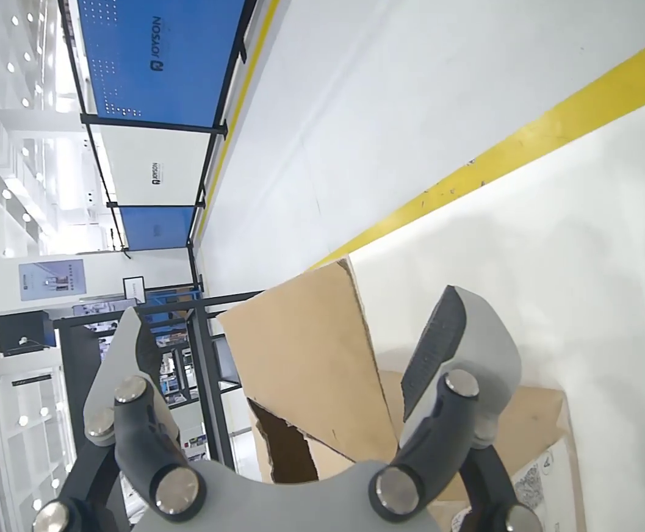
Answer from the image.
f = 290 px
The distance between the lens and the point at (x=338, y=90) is 53.7 in.
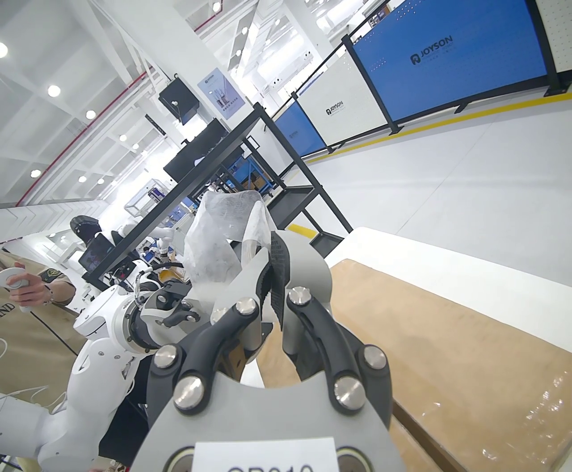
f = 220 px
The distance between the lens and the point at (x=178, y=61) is 131.5 in.
